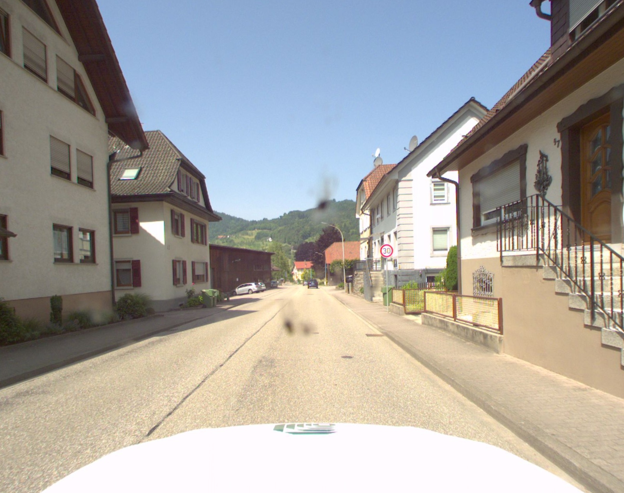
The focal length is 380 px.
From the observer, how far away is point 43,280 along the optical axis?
11483 mm

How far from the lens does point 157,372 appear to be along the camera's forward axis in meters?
6.33

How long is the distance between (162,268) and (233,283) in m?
36.8

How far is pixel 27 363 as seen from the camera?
22.9 feet

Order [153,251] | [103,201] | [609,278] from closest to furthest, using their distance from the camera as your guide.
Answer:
[609,278] < [103,201] < [153,251]

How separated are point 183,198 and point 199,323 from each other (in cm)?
1002

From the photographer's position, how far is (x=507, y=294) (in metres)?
6.69

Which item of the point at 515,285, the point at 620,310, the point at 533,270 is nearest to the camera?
the point at 620,310

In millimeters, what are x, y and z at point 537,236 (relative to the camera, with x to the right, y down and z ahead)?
(4488, -171, 7805)

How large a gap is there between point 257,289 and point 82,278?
38049 mm

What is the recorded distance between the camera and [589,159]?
6.72m

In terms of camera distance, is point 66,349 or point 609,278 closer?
point 609,278

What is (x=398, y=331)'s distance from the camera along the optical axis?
1012cm

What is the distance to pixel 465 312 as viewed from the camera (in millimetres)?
8558

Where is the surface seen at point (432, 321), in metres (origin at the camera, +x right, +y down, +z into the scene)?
(3.34, 2.09, 10.64)

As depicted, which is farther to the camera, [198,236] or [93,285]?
[198,236]

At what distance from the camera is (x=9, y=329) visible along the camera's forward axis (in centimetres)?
868

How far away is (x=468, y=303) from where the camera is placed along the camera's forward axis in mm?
8379

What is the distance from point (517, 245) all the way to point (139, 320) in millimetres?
13373

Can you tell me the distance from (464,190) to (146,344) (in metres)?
9.99

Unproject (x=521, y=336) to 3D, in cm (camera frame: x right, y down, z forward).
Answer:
(340, 146, 622)

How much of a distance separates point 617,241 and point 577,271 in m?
0.97

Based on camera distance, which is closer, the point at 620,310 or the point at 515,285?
the point at 620,310
